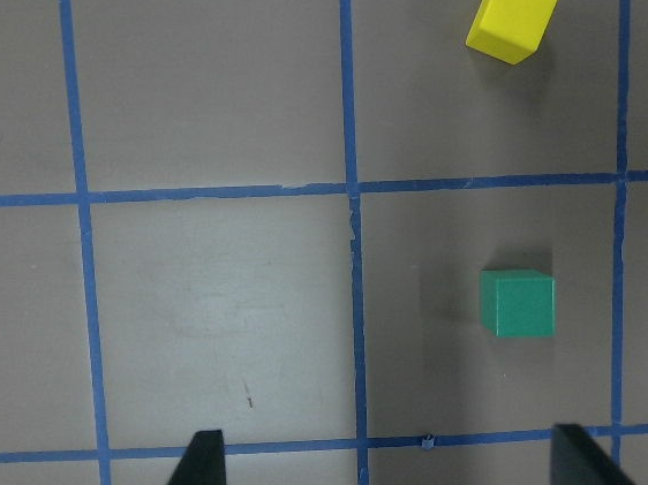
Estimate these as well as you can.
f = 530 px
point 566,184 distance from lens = 0.475 m
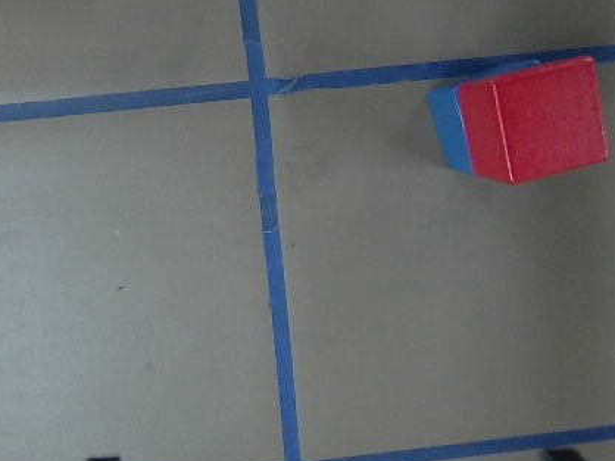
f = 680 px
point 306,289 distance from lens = 0.417 m
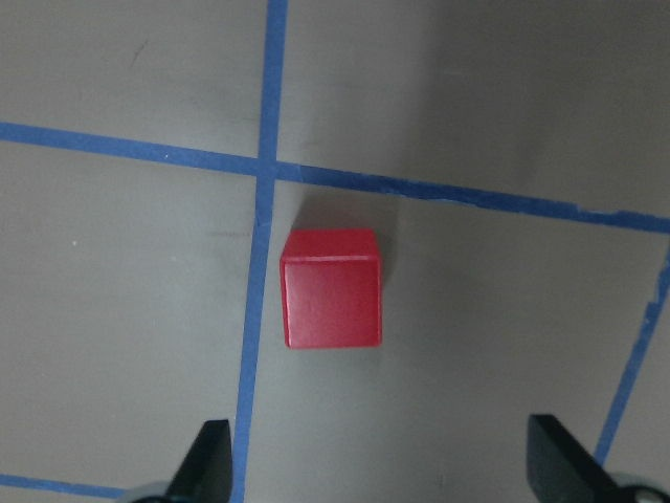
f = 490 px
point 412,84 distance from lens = 0.254 m
